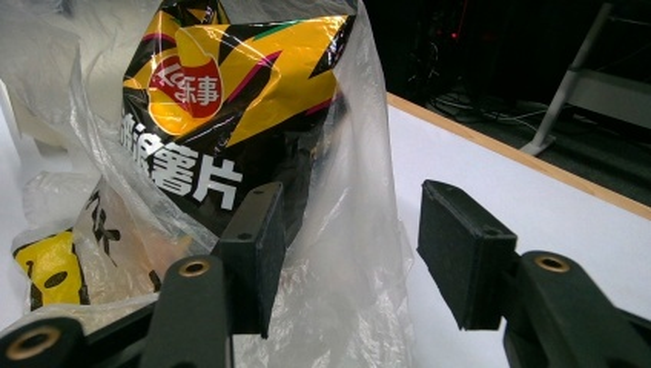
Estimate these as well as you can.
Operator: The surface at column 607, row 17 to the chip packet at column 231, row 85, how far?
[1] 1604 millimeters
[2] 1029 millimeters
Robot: 1
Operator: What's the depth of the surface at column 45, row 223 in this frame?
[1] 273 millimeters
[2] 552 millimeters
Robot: 1
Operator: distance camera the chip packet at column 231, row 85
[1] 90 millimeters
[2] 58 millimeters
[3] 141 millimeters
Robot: 3
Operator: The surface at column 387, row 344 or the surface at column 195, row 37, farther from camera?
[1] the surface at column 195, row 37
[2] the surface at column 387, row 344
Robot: 2
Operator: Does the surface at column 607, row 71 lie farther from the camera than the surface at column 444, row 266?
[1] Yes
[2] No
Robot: 1
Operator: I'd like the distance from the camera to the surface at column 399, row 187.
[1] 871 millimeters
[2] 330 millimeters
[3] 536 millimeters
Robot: 2
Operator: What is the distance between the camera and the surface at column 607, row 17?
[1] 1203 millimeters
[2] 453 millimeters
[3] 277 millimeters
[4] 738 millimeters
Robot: 1
